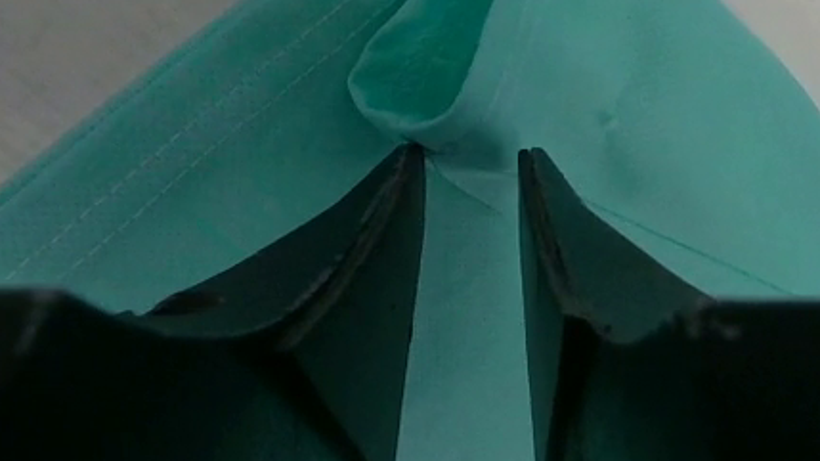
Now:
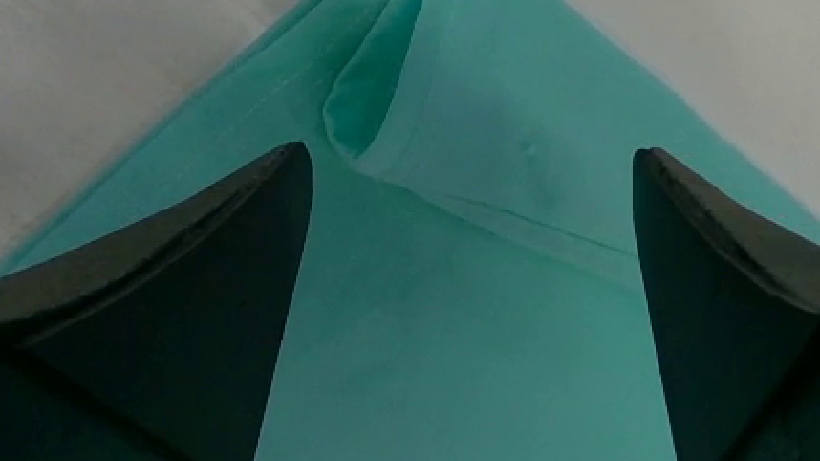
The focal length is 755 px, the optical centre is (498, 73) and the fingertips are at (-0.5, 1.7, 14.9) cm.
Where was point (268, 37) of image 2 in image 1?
out of view
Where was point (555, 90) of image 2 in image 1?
[652, 55]
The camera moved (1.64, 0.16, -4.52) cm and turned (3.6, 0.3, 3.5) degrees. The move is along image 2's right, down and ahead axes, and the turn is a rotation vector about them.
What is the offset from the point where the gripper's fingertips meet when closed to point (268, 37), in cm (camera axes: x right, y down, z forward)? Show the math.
Same point in image 1: out of view, so can't triangulate
Estimated depth ≈ 19.0 cm
Right of the camera = (x - centre x) * depth / focal length = (268 - 498) * 19.0 / 755 = -5.8 cm
Down from the camera = (y - centre y) * depth / focal length = (37 - 73) * 19.0 / 755 = -0.9 cm
Offset = (right, down, depth) - fingertips = (-5.8, -0.9, 19.0) - (-0.5, 1.7, 14.9) = (-5.3, -2.6, 4.1) cm
Would closing now pinch that exact spot? no
